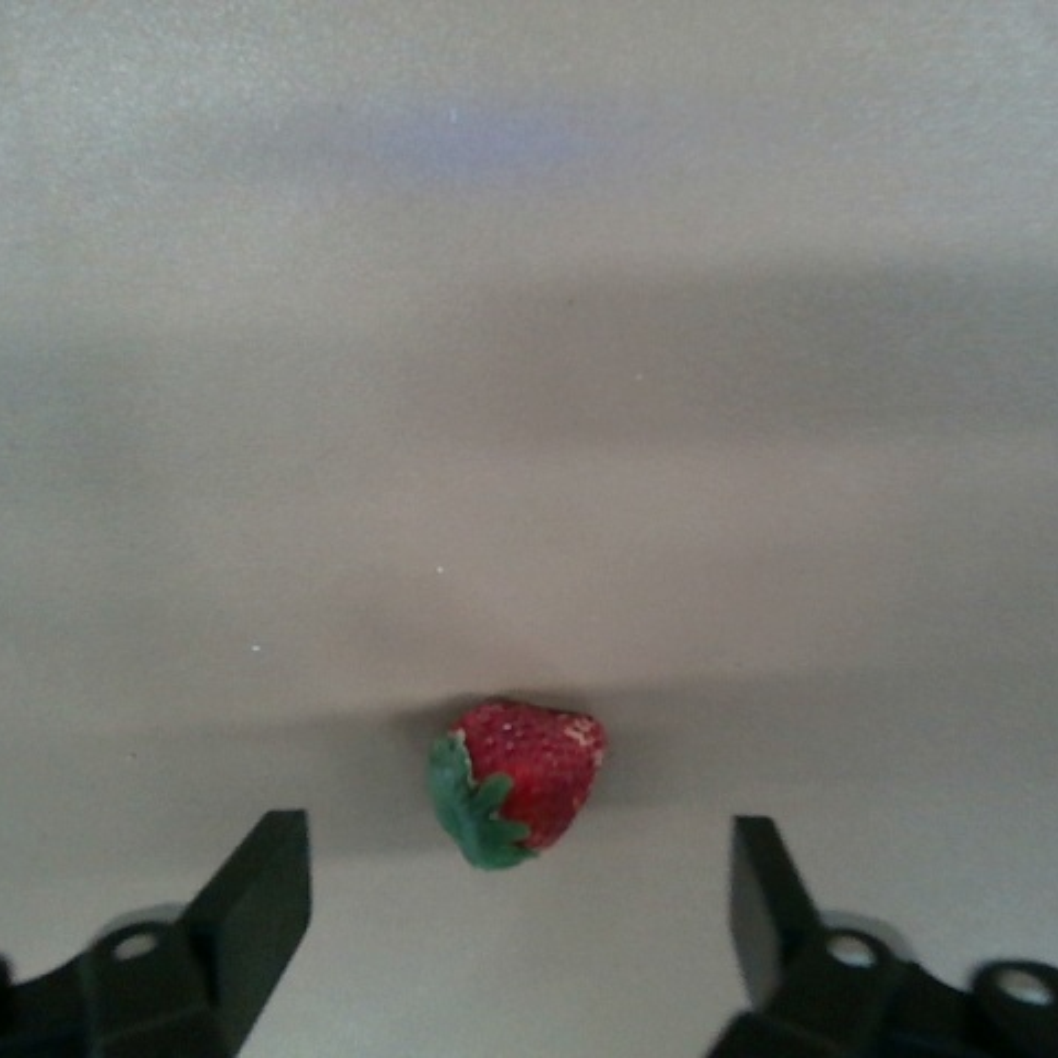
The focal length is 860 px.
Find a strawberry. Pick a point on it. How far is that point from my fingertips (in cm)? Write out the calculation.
Where the fingertips would meet: pixel (526, 843), depth ≈ 16.4 cm
Strawberry: pixel (516, 765), depth ≈ 16.6 cm
Ahead = object depth − fingertip depth = 16.6 − 16.4 = 0.2 cm
Right of the fingertips ≈ -0.2 cm
Down from the fingertips ≈ -1.4 cm
Total distance = √(ahead² + right² + down²) = √(0.2² + (-0.2)² + (-1.4)²) = 1.4 cm
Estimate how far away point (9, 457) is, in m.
0.162
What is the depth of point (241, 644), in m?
0.177
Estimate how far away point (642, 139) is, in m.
0.147
